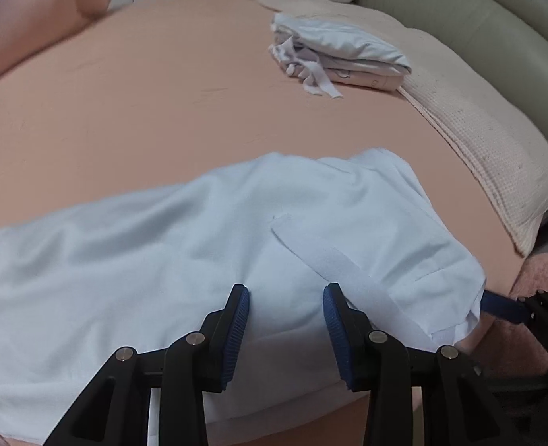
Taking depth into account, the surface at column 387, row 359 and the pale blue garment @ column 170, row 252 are 10.7 cm apart.
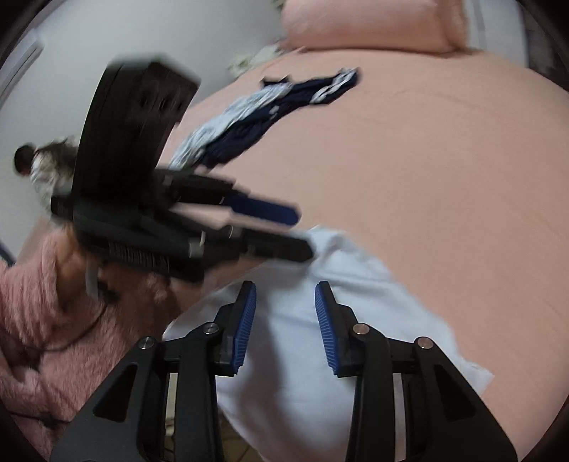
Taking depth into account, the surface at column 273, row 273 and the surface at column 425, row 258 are 12.8 cm apart.
